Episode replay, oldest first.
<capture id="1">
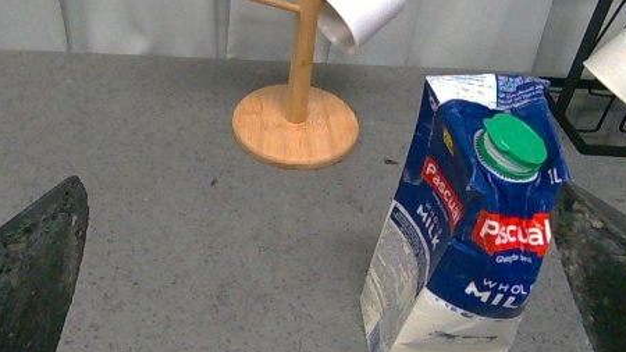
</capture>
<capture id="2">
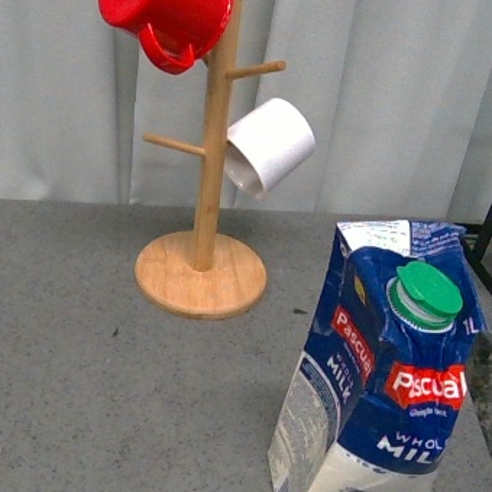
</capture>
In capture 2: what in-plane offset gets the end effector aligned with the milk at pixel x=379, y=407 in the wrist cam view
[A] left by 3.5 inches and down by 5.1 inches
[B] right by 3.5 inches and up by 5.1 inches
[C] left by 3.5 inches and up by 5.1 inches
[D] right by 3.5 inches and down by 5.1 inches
D

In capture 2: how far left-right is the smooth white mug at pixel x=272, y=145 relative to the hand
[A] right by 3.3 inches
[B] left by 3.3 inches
A

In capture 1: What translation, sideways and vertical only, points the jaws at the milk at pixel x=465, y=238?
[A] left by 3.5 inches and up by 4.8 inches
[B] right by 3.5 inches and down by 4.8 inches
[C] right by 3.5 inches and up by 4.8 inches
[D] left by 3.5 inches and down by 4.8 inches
B

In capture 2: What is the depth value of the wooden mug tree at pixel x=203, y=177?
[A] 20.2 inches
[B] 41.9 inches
A

